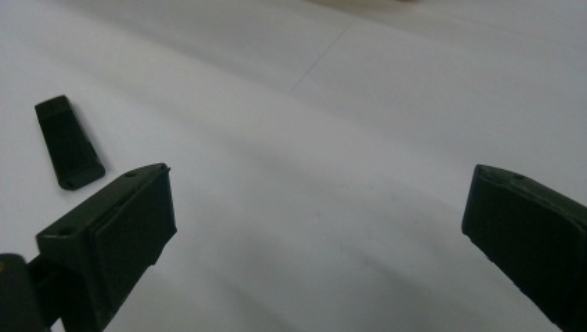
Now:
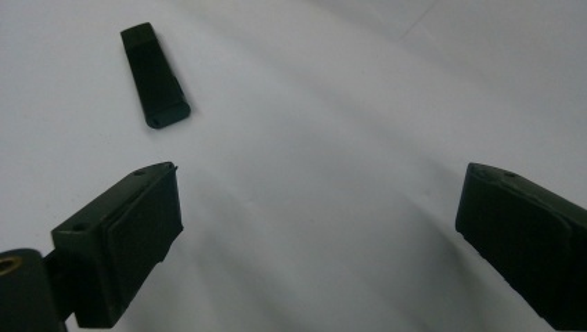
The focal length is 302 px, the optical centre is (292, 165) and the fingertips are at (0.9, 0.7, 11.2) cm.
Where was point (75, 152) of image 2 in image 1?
out of view
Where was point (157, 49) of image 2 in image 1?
[71, 117]
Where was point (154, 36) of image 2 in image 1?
[69, 107]
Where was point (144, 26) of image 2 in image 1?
[59, 99]
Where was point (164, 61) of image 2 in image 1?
[78, 128]
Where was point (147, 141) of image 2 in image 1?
[61, 203]
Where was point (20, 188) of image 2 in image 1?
out of view
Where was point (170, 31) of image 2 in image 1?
[86, 100]
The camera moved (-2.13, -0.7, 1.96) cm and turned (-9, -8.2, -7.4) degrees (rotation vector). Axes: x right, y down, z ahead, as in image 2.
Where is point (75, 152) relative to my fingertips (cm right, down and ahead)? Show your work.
In image 1: out of view, so can't triangulate
Estimated depth ≈ 12.5 cm
Right of the camera = (x - centre x) · depth / focal length = (75 - 292) · 12.5 / 302 = -9.0 cm
Down from the camera = (y - centre y) · depth / focal length = (152 - 165) · 12.5 / 302 = -0.5 cm
From the fingertips = (right, down, depth) - fingertips = (-9.0, -0.5, 12.5) - (0.9, 0.7, 11.2) = (-9.9, -1.2, 1.3) cm
Between the fingers? no
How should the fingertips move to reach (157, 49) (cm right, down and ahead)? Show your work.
In image 1: (71, 117)
Lens distortion: small
Corrected for the turn = (71, 117) rotated by (9, 8.2, 7.4) degrees = (134, 49)
Shift in x = 134 - 157 = -23 px
Pixels from centre = 134 - 292 = -158 px
Depth = (focal length · move right - pixels from centre · move ahead) / shift = (302 · (-2.13) - (-158) · 1.96) / (-23) = (-643.26 - (-309.68)) / (-23) = -333.58 / (-23) = 14.5 cm
Right of the camera ≈ -6.6 cm
Down from the camera ≈ -5.7 cm
From the fingertips = (right, down, depth) - fingertips = (-6.6, -5.7, 14.5) - (0.9, 0.7, 11.2) = (-7.5, -6.4, 3.3) cm
Between the fingers? no
